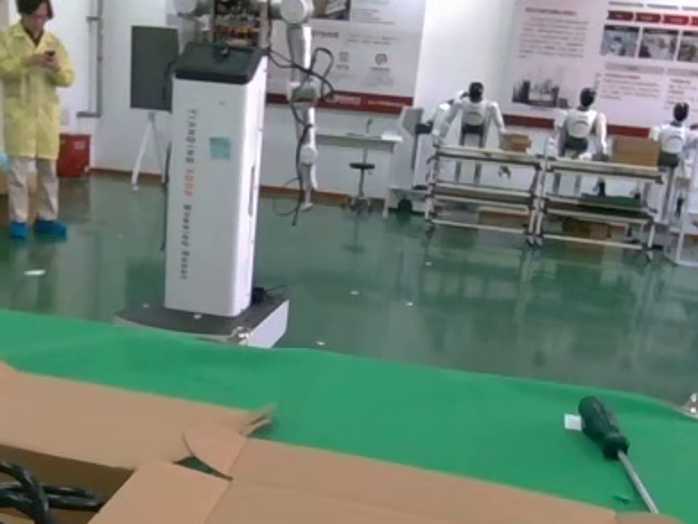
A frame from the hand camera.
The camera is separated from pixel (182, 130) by 2.508 metres.
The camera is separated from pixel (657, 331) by 3.981 metres.
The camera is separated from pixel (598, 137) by 6.047 metres.
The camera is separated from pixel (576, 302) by 4.442 metres.
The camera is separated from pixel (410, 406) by 0.704 metres.
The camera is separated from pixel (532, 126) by 6.476 metres.
